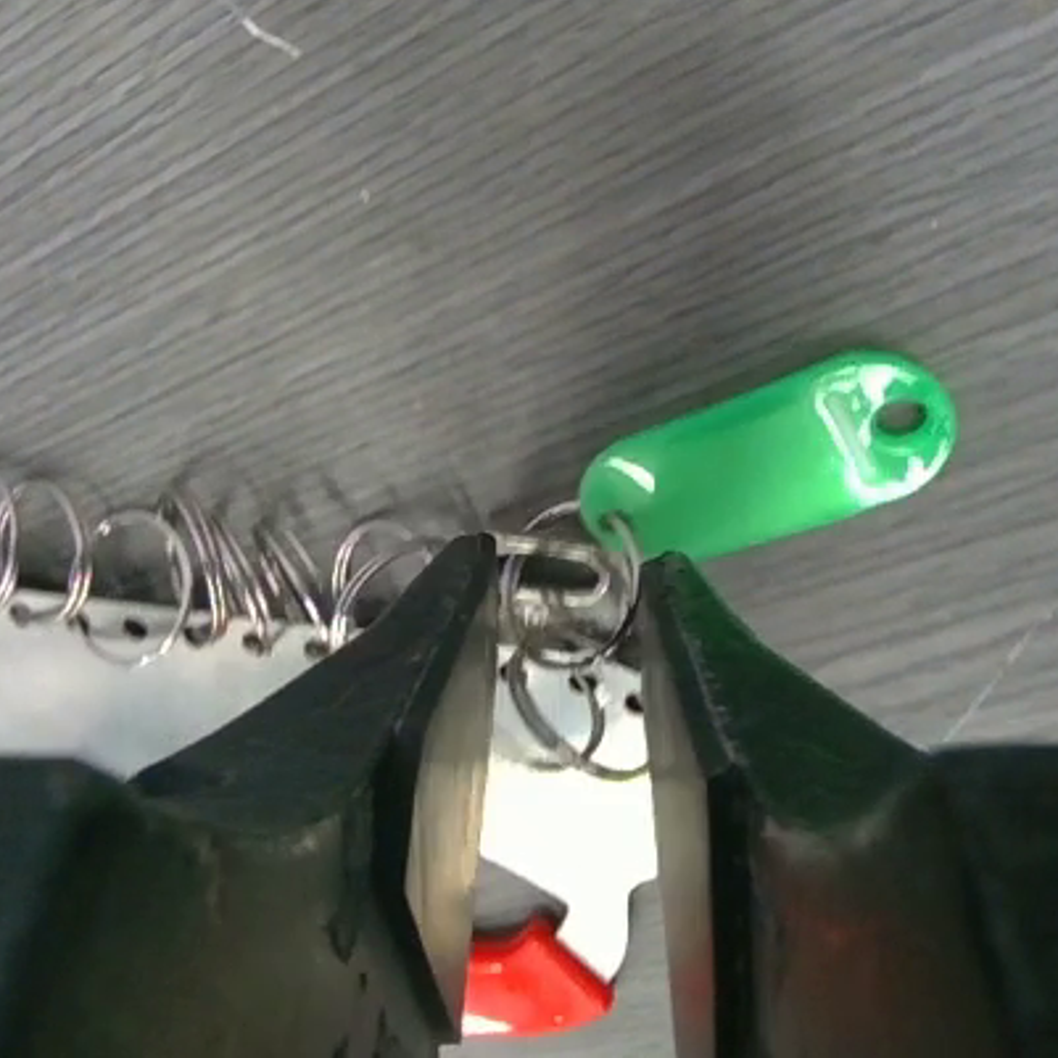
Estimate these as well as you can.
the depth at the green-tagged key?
14 centimeters

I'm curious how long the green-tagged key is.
5 centimeters

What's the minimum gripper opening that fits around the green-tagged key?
2 centimeters

